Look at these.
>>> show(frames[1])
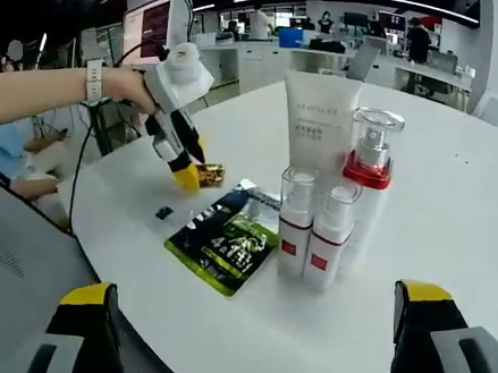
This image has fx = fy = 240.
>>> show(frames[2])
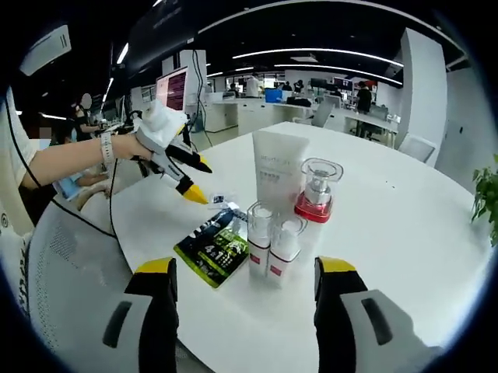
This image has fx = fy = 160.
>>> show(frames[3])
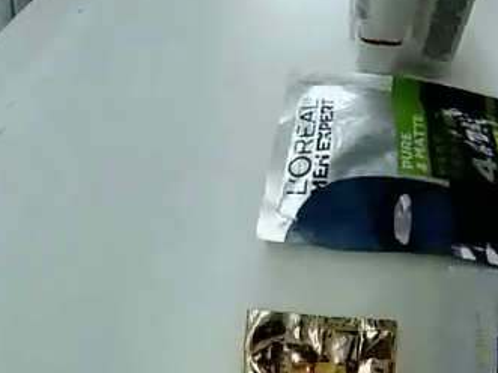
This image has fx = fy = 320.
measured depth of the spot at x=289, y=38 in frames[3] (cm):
22.3
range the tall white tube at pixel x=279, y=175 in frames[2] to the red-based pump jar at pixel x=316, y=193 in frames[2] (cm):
4.2
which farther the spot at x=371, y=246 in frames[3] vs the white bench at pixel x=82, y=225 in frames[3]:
white bench at pixel x=82, y=225 in frames[3]
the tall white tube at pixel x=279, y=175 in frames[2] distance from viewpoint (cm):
16.1
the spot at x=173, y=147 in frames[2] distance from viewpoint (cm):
30.2
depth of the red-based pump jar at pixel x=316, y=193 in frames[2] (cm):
14.1
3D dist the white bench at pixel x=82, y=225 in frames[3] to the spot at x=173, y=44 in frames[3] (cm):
16.3
